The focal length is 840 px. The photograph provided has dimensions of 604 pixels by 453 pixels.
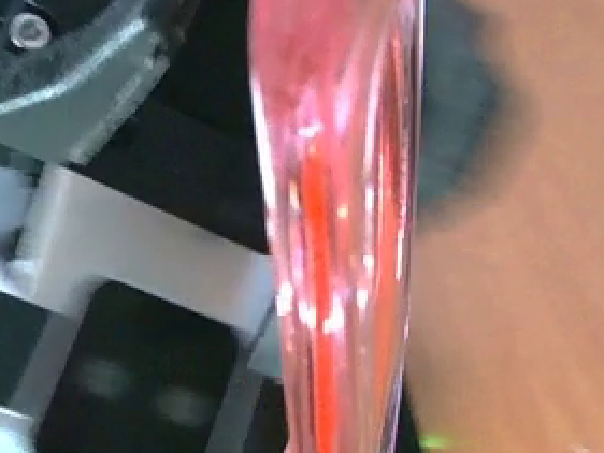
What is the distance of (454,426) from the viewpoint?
0.521 metres

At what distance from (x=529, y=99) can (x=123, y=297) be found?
37.8 cm

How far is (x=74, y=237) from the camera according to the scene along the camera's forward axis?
17.7cm

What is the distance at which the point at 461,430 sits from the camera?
51.5 cm

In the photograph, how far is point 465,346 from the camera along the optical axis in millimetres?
526

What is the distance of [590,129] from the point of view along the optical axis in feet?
1.452

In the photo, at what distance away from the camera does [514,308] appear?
481 millimetres

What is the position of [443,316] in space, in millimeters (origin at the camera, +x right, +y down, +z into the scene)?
(95, 60, 560)

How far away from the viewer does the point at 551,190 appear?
467 millimetres

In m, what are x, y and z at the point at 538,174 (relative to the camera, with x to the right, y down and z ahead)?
(0.137, -0.030, 0.482)

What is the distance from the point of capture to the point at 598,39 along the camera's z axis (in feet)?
1.468

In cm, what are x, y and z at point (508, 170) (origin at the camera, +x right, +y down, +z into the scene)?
(12.7, -3.4, 51.4)

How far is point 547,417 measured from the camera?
0.436 meters

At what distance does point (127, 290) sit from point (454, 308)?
39.2cm
